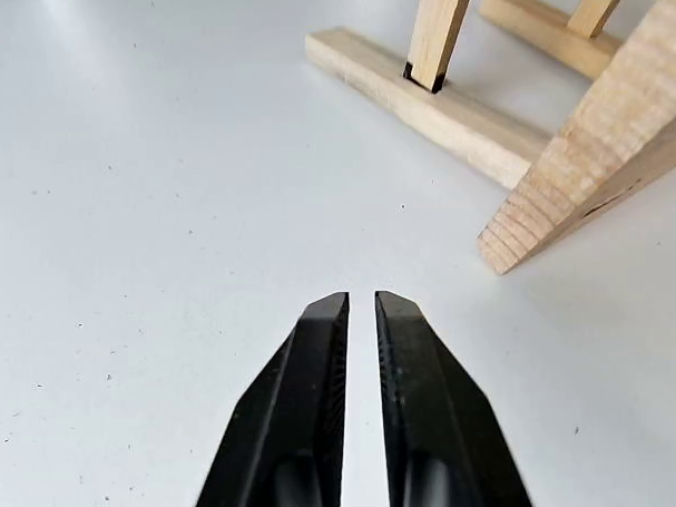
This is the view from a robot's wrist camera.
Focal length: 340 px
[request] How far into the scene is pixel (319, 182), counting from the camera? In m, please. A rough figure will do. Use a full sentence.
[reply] The range from the camera to pixel (319, 182) is 0.21 m.
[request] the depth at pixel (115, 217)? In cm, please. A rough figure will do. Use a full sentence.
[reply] The z-distance from the camera to pixel (115, 217) is 19 cm.
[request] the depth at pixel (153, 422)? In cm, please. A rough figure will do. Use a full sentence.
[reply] Pixel (153, 422) lies at roughly 13 cm from the camera.
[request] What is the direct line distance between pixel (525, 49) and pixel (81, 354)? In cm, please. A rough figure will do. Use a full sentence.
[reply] The estimated distance from pixel (81, 354) to pixel (525, 49) is 39 cm.
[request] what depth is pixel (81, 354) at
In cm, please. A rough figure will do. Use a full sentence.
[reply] In camera coordinates, pixel (81, 354) has a depth of 15 cm.
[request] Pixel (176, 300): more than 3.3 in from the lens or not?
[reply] Yes.
